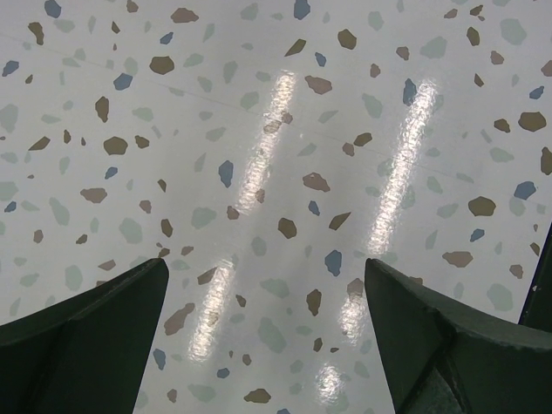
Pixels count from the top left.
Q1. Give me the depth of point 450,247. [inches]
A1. About 9.5 in.

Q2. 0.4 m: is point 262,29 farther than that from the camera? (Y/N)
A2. N.

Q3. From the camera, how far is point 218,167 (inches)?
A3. About 10.0 in.

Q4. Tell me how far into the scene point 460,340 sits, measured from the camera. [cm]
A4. About 7.0 cm.

